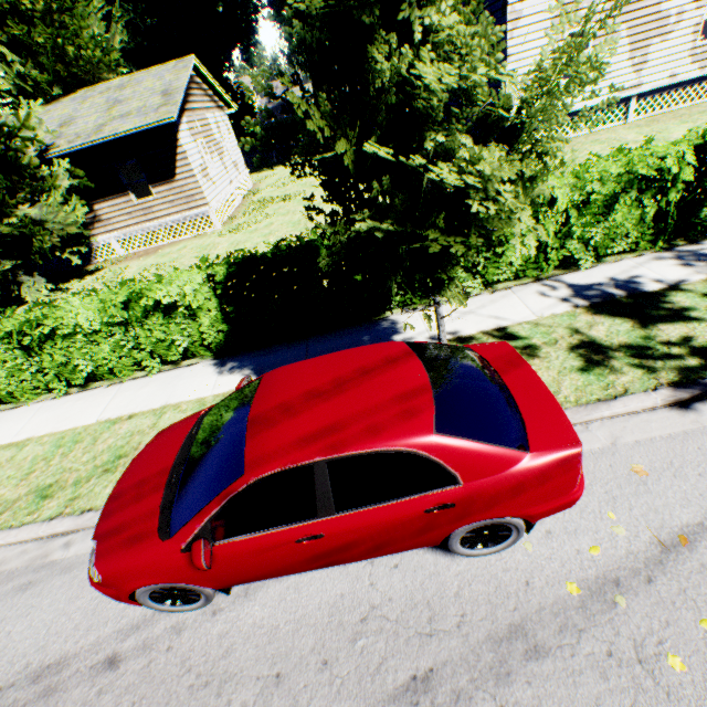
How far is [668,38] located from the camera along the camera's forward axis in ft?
43.0

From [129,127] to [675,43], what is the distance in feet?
67.9

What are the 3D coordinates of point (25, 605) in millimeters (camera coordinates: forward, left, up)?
(4078, 3779, -2912)

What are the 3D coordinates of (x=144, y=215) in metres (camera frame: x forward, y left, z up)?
(16.22, 9.60, 6.31)

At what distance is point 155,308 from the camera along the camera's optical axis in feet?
21.6

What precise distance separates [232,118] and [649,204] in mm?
36587

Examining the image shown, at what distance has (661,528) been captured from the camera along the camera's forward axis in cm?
323

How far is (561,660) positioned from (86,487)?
6057mm

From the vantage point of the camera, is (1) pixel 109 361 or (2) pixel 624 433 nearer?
(2) pixel 624 433

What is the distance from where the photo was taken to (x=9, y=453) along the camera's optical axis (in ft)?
20.7

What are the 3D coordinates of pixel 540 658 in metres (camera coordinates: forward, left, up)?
(2.74, -1.45, -2.36)

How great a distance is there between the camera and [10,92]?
671 inches

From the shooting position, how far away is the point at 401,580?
11.1 ft

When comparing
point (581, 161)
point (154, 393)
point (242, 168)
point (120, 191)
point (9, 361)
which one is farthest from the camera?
point (242, 168)

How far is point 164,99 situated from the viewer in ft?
47.0

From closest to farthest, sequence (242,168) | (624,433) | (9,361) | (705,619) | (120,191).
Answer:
(705,619), (624,433), (9,361), (120,191), (242,168)

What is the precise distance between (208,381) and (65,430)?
2.69m

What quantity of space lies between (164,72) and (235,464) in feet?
68.4

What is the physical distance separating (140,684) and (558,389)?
5.44 metres

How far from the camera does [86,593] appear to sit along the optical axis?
4020 mm

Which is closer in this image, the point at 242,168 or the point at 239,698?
the point at 239,698

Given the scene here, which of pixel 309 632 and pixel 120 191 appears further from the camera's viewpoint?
pixel 120 191

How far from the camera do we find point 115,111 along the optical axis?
14734 millimetres
